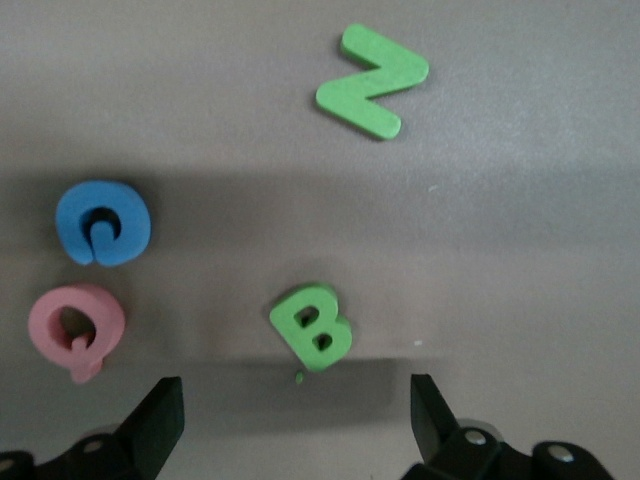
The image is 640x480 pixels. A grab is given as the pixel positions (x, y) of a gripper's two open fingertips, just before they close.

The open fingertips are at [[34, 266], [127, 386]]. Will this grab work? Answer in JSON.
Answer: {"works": true}

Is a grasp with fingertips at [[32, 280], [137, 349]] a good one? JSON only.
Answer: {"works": true}

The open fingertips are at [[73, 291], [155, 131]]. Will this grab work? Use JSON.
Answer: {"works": false, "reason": "blocked"}

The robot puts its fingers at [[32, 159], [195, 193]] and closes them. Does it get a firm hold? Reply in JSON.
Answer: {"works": false, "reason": "slips"}

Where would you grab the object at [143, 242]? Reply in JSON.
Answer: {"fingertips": [[38, 225], [179, 219]]}

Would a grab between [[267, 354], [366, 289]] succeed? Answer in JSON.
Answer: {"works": true}

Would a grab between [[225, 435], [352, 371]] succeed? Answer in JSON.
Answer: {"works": false, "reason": "misses"}

